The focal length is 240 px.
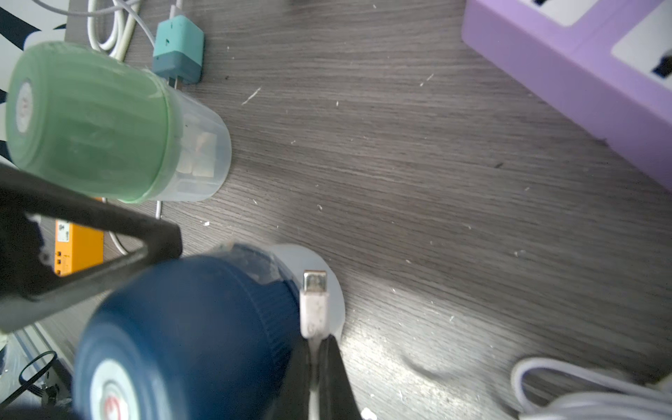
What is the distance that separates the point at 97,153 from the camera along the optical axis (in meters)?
0.128

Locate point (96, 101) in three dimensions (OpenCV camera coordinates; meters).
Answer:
(-0.117, -0.053, 0.121)

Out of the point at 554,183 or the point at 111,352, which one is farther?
the point at 554,183

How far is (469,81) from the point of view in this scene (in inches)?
5.22

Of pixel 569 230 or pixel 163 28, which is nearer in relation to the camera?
pixel 569 230

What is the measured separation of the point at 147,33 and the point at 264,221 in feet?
0.751

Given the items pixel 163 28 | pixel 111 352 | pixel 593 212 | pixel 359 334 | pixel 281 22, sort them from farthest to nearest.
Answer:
1. pixel 163 28
2. pixel 281 22
3. pixel 359 334
4. pixel 593 212
5. pixel 111 352

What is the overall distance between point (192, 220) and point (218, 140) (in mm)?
85

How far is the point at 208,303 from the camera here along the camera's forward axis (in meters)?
0.082

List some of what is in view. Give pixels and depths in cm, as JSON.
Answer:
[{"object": "navy grinder", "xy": [189, 327], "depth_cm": 7.6}, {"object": "mint green grinder", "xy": [90, 124], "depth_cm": 12.1}, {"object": "white USB-C plug", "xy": [315, 302], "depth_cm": 7.8}]

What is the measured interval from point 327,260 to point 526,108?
0.457 ft

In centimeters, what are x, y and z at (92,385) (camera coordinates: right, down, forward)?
(-8.2, 5.8, 8.4)

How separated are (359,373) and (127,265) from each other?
145 mm

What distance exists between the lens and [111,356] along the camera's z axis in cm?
7.8

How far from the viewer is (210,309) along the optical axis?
3.18 inches

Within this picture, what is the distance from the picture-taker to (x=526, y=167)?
12.0 cm

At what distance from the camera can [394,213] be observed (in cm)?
14.9

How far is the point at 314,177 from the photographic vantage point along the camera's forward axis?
0.573 feet
